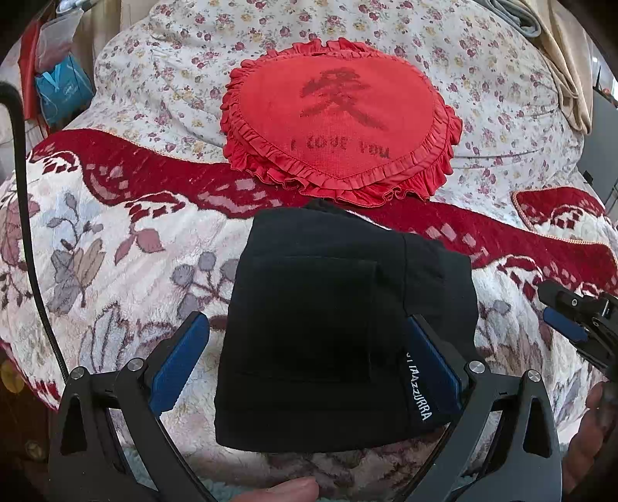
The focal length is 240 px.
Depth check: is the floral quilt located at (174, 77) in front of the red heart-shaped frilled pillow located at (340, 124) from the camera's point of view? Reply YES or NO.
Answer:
NO
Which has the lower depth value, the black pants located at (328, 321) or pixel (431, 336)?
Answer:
pixel (431, 336)
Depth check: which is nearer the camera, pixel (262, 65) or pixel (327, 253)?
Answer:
pixel (327, 253)
